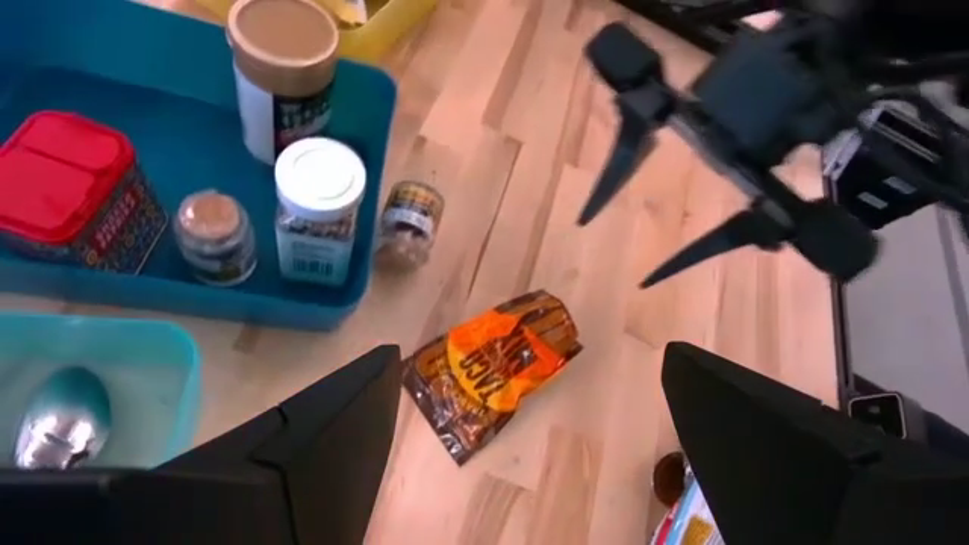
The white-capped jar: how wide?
4.3 cm
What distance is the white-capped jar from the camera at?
24.4 cm
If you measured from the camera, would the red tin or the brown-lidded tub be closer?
the red tin
